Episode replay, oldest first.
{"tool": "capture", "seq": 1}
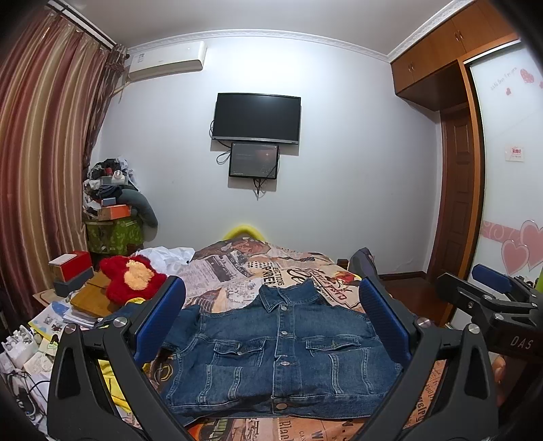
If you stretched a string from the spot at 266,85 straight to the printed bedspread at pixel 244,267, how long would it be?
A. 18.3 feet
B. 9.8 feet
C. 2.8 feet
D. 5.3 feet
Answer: D
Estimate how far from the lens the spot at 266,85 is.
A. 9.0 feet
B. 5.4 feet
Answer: B
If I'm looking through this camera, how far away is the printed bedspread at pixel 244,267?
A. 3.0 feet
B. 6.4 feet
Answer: A
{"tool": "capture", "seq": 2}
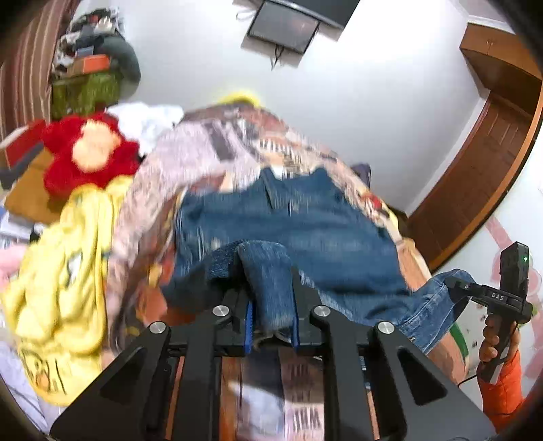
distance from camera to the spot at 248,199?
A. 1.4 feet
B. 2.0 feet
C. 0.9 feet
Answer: A
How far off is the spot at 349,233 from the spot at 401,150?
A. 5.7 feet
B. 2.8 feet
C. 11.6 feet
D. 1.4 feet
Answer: A
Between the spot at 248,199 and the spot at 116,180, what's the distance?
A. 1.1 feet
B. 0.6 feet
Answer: A
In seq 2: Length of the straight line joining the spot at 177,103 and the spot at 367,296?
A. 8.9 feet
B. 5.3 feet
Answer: B
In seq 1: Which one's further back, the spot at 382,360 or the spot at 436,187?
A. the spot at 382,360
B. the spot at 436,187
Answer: B
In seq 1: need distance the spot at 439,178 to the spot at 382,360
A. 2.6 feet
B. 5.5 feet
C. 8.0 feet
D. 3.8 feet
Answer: C
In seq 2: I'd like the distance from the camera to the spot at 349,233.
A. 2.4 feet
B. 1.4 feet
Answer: B
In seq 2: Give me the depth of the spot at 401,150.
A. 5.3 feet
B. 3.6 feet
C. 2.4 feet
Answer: A
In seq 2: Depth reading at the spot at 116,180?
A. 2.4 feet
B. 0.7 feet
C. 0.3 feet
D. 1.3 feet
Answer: D
